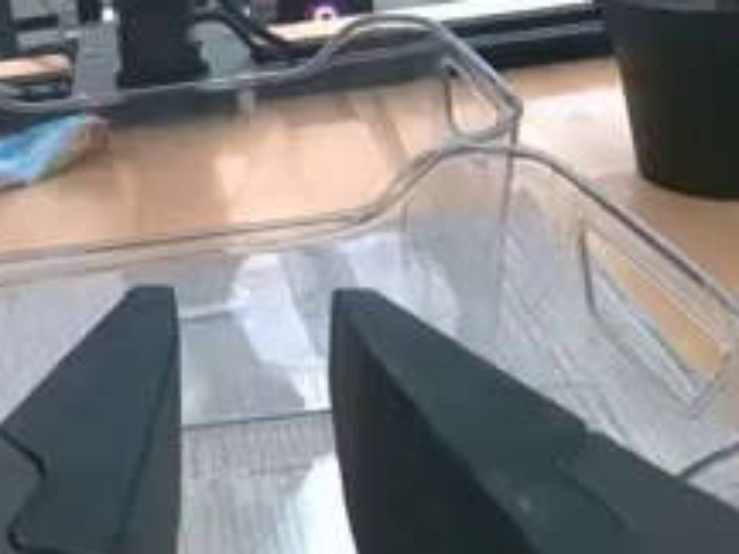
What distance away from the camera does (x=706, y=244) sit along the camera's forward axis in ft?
1.712

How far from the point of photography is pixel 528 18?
817 millimetres

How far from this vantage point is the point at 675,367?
42.4 cm

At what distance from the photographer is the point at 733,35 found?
1.693 feet

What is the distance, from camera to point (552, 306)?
470 millimetres

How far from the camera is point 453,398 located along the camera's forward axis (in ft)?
0.270

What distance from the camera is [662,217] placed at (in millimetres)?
549

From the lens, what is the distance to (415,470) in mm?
84
